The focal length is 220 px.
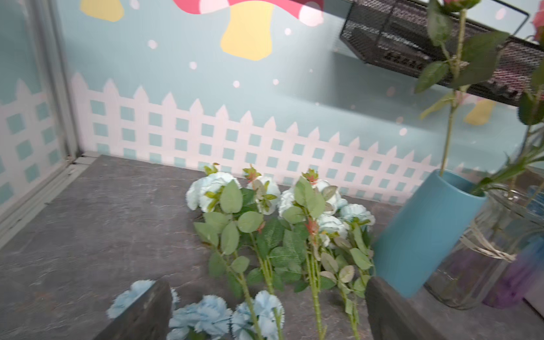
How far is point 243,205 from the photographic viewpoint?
366mm

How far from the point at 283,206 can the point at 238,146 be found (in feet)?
0.75

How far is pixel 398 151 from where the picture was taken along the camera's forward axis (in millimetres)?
635

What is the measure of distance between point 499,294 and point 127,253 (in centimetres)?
68.3

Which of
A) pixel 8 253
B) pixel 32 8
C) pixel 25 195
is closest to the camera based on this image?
pixel 8 253

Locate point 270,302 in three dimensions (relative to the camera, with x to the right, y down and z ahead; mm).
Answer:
(-2, 158, 280)

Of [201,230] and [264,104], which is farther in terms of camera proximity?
[264,104]

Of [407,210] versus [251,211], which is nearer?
[251,211]

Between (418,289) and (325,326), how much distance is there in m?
0.21

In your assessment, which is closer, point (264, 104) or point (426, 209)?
point (426, 209)

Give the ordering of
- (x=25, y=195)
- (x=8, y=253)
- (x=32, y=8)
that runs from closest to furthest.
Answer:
(x=8, y=253)
(x=32, y=8)
(x=25, y=195)

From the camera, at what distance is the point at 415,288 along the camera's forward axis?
15.71 inches

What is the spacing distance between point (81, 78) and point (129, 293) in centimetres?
43.5

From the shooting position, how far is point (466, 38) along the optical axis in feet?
1.06

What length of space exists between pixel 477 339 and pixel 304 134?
0.49 m

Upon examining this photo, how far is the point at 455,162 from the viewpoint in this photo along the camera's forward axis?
26.57 inches

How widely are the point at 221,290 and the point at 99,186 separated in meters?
0.31

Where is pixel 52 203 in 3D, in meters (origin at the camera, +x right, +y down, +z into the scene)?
(-0.376, 0.054, 0.367)

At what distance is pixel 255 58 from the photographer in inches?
18.53

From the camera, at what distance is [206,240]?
328mm

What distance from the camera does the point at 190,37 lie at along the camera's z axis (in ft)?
1.43

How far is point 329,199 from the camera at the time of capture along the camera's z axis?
1.493 ft

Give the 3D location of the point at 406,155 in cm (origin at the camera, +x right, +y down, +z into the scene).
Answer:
(39.1, -4.0, 64.5)
